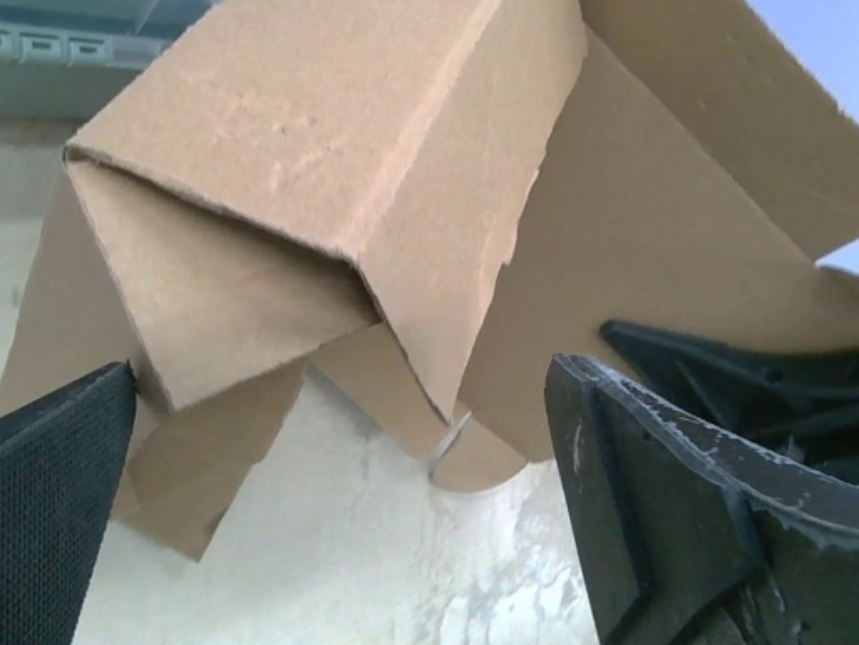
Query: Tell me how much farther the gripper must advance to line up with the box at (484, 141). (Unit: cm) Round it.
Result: 8 centimeters more.
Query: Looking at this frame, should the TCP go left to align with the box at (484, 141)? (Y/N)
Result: N.
